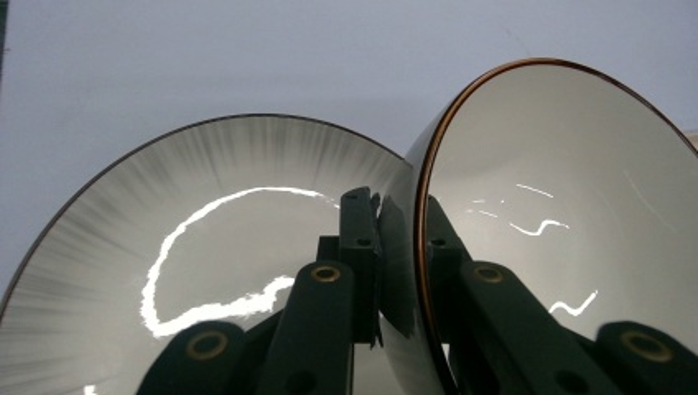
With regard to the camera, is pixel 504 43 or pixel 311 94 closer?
pixel 311 94

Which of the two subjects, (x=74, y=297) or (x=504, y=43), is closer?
(x=74, y=297)

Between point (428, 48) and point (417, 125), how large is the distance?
80 millimetres

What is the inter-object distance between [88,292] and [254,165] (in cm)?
8.2

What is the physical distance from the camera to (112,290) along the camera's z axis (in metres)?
0.137

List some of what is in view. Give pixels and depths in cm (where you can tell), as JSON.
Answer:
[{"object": "bowl", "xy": [558, 204]}, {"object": "streaked plate", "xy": [204, 229], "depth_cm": 16.1}]

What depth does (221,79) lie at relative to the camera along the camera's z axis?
0.209 m

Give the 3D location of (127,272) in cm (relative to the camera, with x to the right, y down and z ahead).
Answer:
(-8.9, 3.0, 14.2)

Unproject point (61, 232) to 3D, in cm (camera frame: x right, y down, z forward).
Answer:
(-10.1, 1.2, 12.4)

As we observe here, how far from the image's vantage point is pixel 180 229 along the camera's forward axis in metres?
0.156

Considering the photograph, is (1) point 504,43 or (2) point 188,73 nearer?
(2) point 188,73

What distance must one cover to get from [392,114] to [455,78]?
71mm

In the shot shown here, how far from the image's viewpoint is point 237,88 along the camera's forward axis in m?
0.209

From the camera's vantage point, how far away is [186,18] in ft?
0.728

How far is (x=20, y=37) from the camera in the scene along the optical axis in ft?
0.607

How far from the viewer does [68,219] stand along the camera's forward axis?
0.125 m

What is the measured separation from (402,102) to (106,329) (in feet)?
0.663

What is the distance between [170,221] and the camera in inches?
6.08
